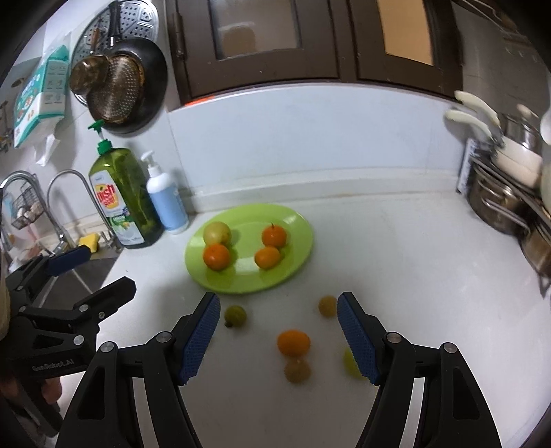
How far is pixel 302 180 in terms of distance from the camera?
17.61 inches

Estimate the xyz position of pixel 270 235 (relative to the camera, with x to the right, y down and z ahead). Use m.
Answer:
(-0.012, -0.003, 0.332)

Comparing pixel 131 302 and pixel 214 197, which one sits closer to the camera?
pixel 131 302

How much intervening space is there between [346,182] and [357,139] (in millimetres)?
102

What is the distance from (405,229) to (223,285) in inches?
13.28

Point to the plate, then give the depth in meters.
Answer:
[295,220], 0.383 meters

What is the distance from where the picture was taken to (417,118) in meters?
0.347

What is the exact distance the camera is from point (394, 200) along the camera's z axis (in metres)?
0.435

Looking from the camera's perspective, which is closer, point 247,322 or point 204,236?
point 247,322

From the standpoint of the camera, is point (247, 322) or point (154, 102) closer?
point (247, 322)

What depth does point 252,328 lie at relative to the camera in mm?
249

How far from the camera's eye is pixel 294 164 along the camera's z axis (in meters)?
0.434

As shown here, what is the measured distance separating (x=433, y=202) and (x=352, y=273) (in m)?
0.326

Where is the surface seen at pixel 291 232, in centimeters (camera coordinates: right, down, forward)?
(2.2, -0.8, 36.7)

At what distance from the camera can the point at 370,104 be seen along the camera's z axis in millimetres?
341

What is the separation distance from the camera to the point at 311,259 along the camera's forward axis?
1.084ft

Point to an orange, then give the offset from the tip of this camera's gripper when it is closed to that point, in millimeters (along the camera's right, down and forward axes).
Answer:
(293, 342), offset (15, 74, 76)

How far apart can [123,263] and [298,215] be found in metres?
0.391

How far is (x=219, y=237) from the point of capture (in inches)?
13.28
